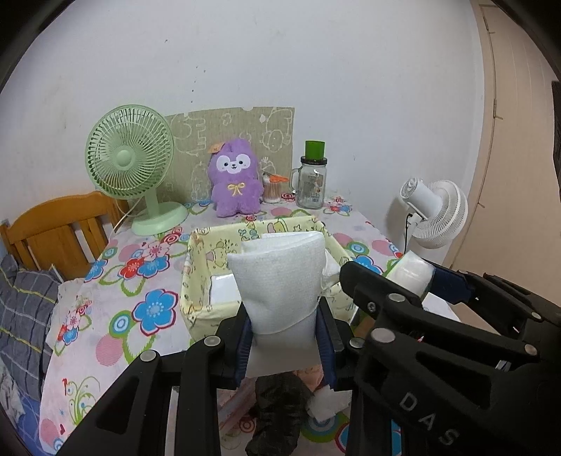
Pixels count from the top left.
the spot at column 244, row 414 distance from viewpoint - 6.7 in
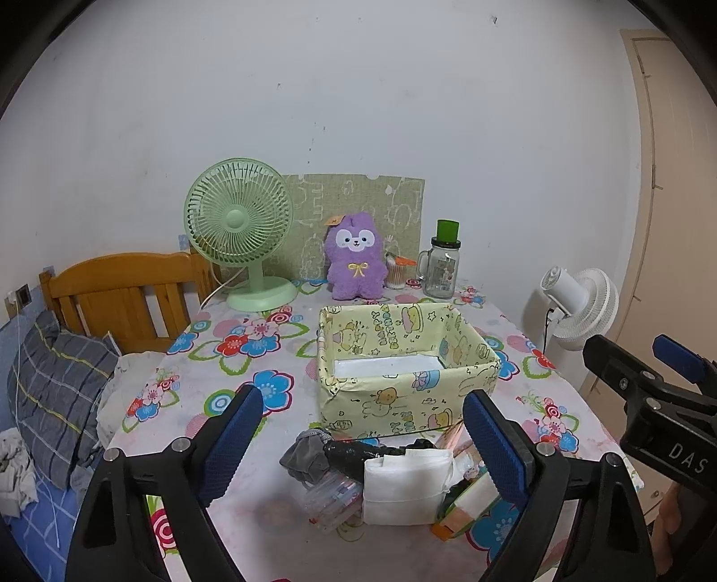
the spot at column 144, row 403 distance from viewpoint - 11.8 in
